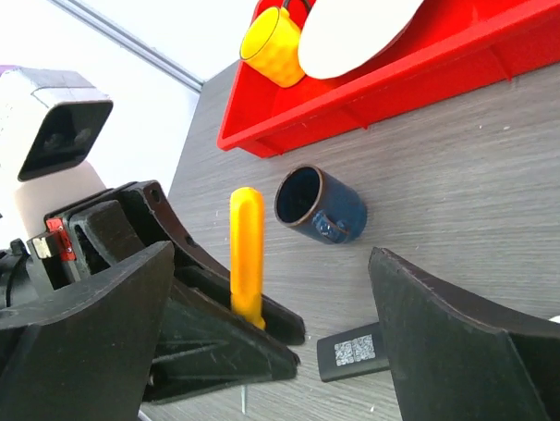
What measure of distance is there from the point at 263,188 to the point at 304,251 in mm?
146

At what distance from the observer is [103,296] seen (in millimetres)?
91

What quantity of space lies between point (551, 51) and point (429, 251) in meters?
0.178

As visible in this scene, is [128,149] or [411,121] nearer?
[411,121]

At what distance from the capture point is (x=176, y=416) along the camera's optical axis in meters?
0.498

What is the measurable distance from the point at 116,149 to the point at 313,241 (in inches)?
23.10

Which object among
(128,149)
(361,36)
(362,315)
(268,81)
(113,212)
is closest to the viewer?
(113,212)

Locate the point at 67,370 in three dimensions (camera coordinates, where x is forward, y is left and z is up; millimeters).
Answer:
(76, 45, -34)

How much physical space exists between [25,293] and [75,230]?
58mm

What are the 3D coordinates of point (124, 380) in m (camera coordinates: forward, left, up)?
(0.104, 0.045, -0.049)

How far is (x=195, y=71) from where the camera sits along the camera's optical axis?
910 mm

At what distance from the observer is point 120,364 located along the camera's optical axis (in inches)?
3.97

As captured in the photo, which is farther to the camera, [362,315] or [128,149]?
[128,149]

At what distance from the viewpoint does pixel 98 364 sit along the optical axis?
88mm

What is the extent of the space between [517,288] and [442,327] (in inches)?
8.42

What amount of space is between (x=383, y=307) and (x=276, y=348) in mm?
64

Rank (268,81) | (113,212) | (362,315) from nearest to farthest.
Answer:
(113,212), (362,315), (268,81)

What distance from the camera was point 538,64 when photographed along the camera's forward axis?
288mm

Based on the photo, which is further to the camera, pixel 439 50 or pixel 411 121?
pixel 411 121

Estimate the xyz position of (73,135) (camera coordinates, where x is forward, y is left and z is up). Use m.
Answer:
(0.162, 0.094, 0.034)

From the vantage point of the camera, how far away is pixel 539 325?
7.0 centimetres

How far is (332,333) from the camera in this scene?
14.04 inches

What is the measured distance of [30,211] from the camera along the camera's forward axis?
0.502ft
